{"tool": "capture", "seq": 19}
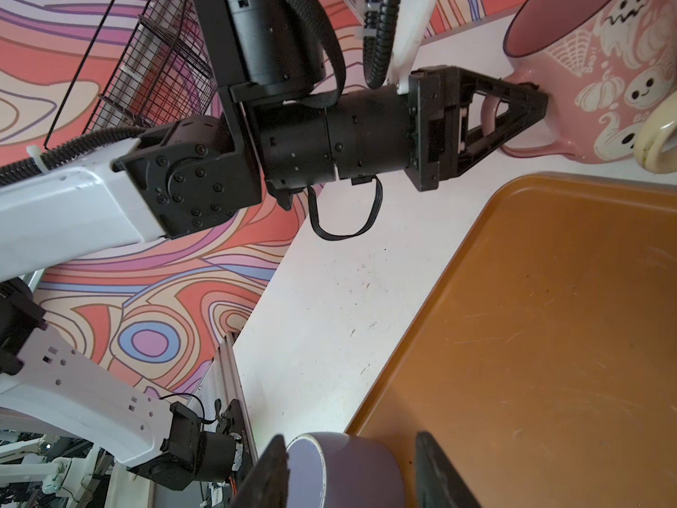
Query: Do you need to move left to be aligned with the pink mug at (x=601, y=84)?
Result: no
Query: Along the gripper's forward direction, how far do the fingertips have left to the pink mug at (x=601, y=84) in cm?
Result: 16.8
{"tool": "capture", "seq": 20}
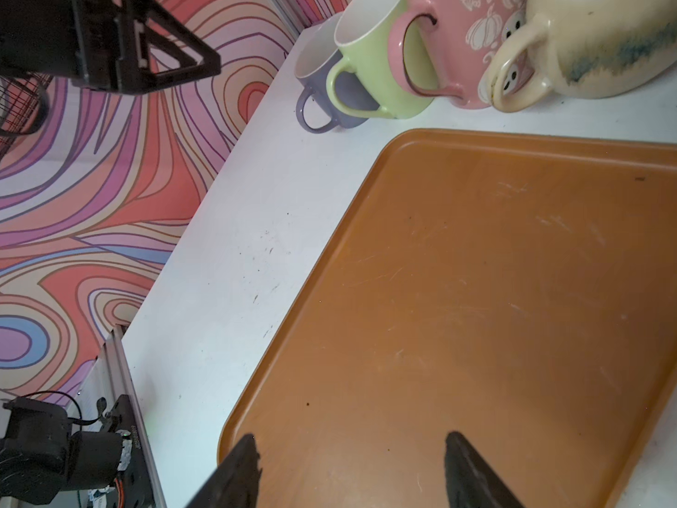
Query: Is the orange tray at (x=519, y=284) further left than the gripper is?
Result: no
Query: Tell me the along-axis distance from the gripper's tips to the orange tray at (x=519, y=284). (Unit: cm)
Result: 12.6
